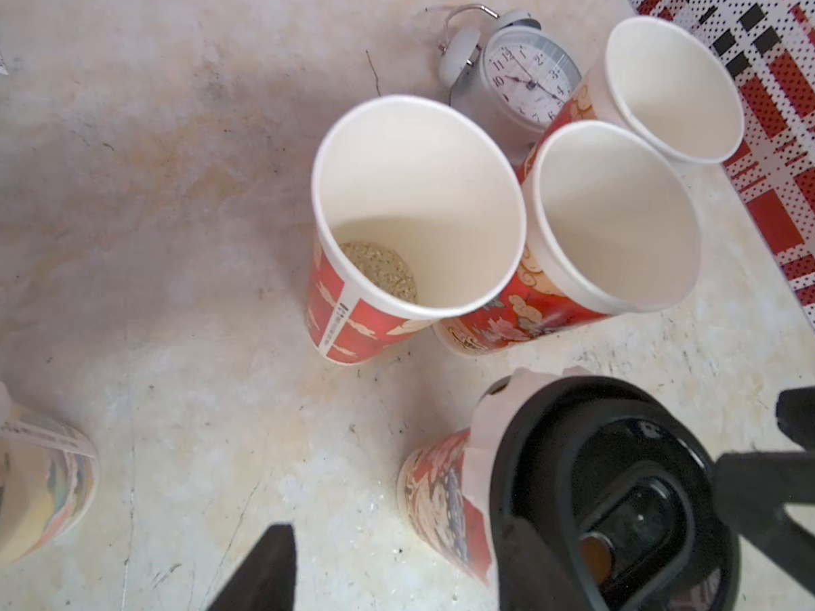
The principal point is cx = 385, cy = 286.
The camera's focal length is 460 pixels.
Query: Along the camera's axes (x right, y down, z forward), how many centimetres is the black lid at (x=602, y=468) from the gripper's fingertips in x, in y, and in z? Make each value positive if it lies on that axis's positive side of the fingertips.
Result: (6.6, 0.4, 5.1)
Query: Where would the silver alarm clock be in the camera's coordinate system (x right, y down, z forward)? Give x, y, z in centimetres.
Result: (10.0, -16.9, 39.1)
